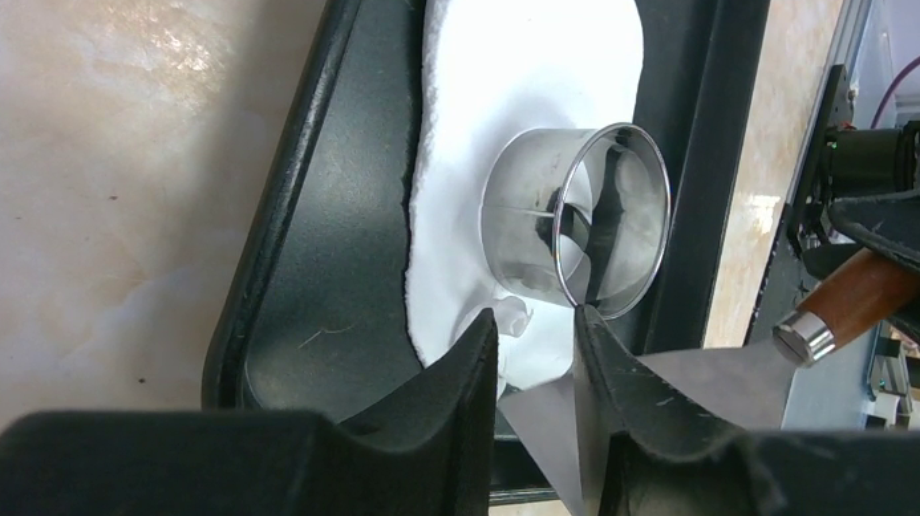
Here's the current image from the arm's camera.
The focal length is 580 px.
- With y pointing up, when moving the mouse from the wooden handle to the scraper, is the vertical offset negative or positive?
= negative
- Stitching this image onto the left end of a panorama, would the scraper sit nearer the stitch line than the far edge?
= yes
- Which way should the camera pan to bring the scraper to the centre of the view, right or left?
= right
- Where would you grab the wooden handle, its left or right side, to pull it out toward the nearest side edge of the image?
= right
